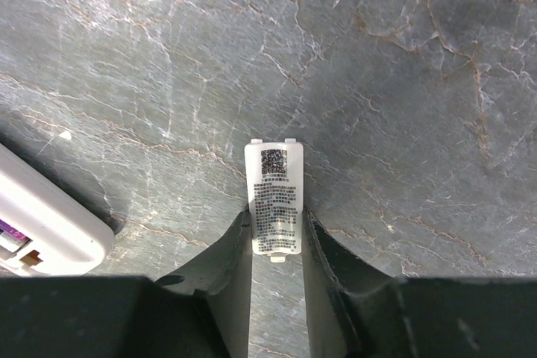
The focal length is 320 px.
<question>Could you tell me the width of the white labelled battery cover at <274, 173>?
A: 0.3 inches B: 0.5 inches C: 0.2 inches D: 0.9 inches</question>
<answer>D</answer>
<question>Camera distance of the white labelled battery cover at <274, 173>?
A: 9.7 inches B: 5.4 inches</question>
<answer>B</answer>
